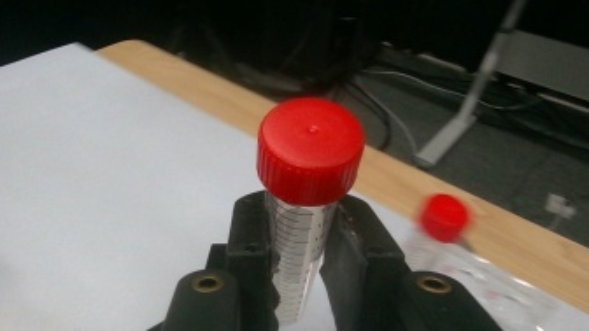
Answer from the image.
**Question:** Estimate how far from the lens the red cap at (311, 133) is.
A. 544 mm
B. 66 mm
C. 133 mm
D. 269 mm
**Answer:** B

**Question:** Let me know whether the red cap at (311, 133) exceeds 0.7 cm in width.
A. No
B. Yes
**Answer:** B

